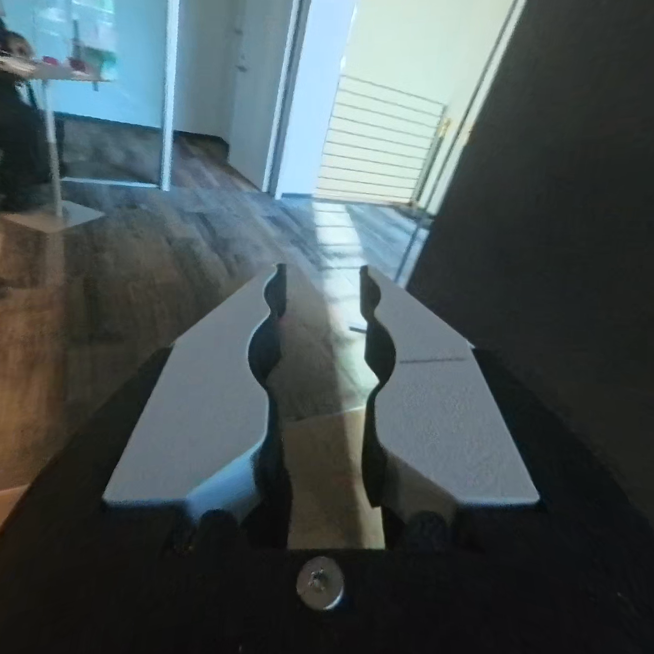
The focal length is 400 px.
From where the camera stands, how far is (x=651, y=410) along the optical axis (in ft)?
3.194

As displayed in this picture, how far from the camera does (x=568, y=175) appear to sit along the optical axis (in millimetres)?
1159

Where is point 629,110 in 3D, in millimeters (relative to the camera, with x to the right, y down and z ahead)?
(775, -558, 1007)

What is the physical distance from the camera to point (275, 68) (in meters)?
3.217

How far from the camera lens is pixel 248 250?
8.392 feet

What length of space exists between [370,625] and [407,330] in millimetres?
64

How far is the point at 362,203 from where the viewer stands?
419.6cm

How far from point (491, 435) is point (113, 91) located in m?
5.202

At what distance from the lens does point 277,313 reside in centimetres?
12.1

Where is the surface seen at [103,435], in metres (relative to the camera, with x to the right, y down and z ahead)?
(-0.041, 0.020, 0.075)

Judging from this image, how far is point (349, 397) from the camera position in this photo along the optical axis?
1670mm

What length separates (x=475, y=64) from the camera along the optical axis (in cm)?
365.1

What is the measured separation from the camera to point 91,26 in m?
1.960

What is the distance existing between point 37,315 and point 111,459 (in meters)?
1.910

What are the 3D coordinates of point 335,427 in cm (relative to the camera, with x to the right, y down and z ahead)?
(3.0, 36.7, 152.2)
